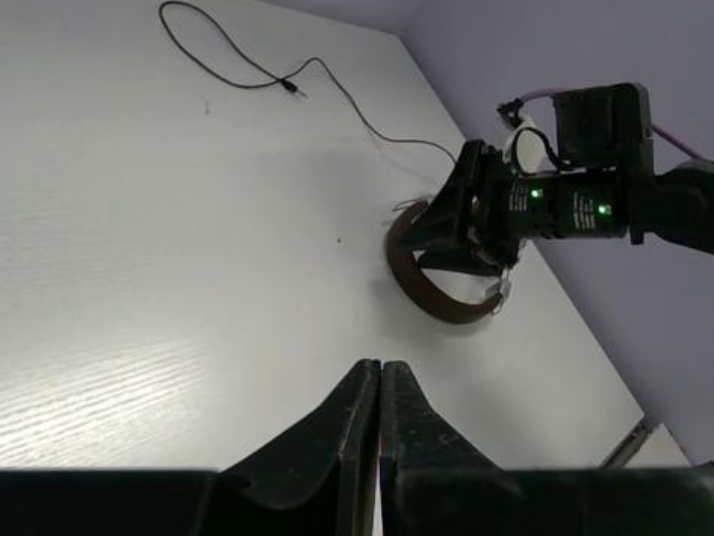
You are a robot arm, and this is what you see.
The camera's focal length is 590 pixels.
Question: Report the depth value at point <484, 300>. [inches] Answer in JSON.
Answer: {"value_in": 25.7}

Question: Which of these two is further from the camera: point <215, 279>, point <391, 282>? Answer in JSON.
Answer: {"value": "point <391, 282>"}

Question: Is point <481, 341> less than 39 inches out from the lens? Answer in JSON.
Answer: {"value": true}

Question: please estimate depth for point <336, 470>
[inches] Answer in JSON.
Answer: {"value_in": 3.2}

